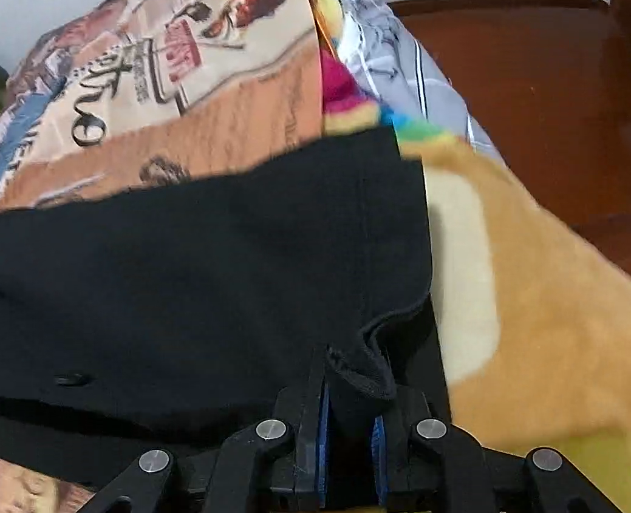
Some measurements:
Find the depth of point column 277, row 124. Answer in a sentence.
From the viewpoint of this photo, point column 277, row 124 is 23.8 centimetres away.
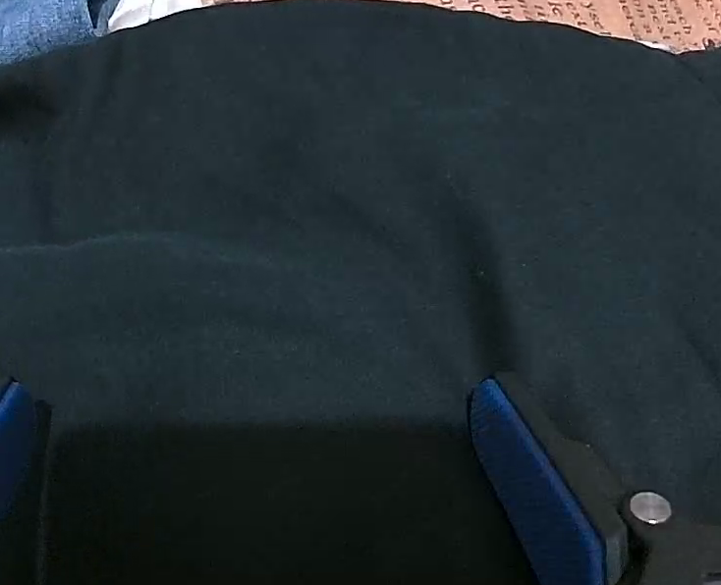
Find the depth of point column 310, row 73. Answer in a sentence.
From the viewpoint of this photo, point column 310, row 73 is 15.9 centimetres away.
